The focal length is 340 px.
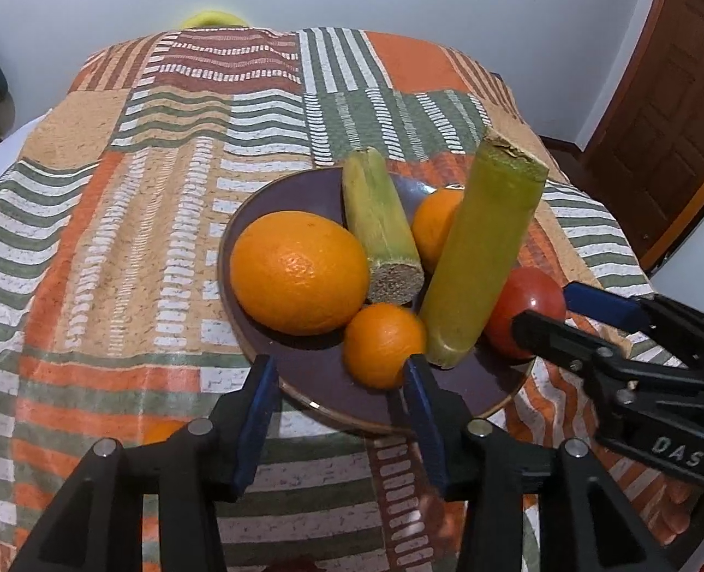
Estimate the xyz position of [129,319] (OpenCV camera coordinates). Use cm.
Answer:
(-11.8, 1.8, 15.0)

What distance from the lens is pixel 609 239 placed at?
0.903 feet

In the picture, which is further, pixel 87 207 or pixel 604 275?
pixel 604 275

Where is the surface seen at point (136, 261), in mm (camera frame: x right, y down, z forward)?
(-130, -14, 173)

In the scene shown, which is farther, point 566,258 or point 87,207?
point 566,258

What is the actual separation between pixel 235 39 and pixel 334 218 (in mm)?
355

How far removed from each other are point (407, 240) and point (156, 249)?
146 millimetres

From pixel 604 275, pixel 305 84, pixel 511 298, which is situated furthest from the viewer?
pixel 305 84

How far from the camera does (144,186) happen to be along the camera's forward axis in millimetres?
211

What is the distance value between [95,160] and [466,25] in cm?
143.1

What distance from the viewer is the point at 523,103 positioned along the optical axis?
4.636ft

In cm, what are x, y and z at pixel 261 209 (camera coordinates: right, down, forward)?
(-5.5, -4.7, 19.6)

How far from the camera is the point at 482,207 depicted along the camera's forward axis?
0.410 ft

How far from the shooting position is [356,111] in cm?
32.0

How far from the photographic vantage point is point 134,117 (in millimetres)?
247

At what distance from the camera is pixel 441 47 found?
42.6 cm

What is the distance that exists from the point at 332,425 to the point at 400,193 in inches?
6.63

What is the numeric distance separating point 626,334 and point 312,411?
0.826 ft

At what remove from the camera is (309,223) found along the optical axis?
0.464ft

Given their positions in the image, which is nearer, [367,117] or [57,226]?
[57,226]

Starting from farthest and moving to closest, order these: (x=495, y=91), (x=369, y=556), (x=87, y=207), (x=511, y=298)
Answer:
(x=495, y=91), (x=87, y=207), (x=511, y=298), (x=369, y=556)

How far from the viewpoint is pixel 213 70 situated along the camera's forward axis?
311 millimetres

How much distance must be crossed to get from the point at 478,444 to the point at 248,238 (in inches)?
4.52
